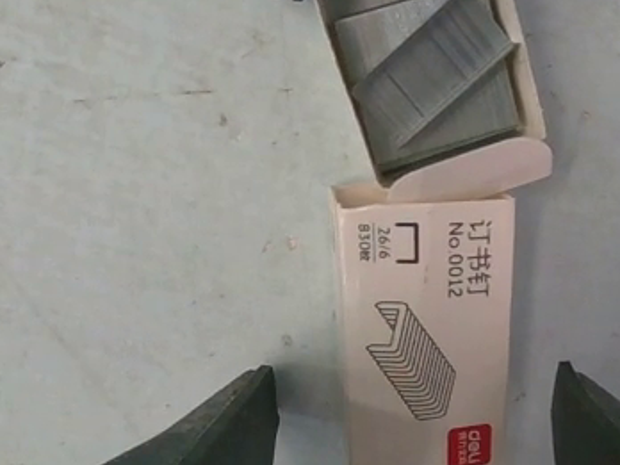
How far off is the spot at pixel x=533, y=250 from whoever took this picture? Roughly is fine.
Maybe 15 centimeters.
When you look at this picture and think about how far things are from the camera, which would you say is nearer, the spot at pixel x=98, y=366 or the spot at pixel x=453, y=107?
the spot at pixel x=453, y=107
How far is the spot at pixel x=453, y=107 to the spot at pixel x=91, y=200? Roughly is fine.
roughly 7 centimeters
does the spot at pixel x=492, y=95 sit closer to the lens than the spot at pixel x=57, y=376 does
yes
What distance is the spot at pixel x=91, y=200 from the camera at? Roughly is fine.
Estimated at 15 centimeters.
